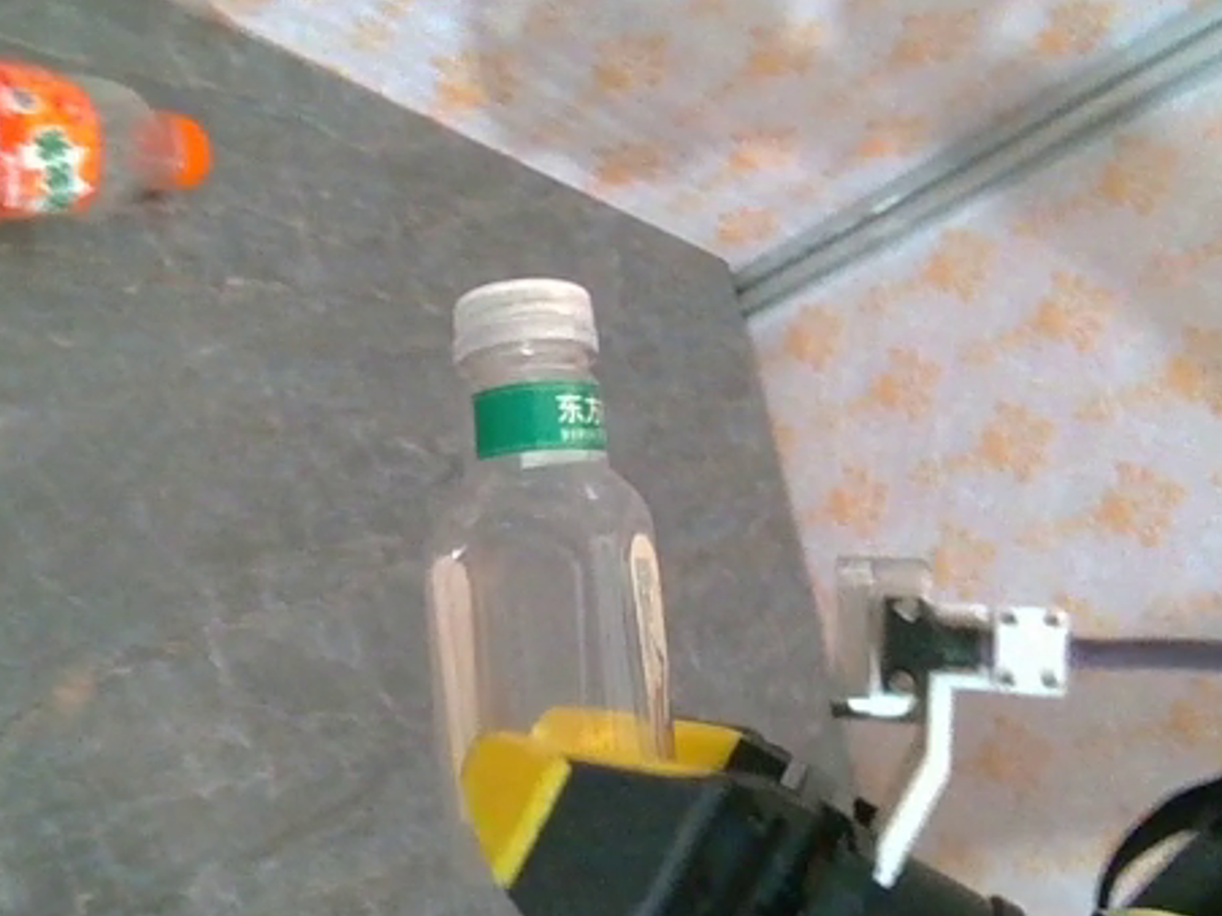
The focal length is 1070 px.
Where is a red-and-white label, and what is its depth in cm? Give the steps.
Location: (47, 155)
Endpoints: (33, 67), (51, 212)
Size in the image = √((51 - 33)² + (212 - 67)²) = 146 px
Physical size ≈ 5.0 cm
Distance = focal length × physical size / size in the image = 1070 × 5.0 / 146 = 36.6 cm
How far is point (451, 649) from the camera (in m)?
0.28
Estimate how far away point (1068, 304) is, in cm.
72.5
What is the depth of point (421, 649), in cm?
50.7
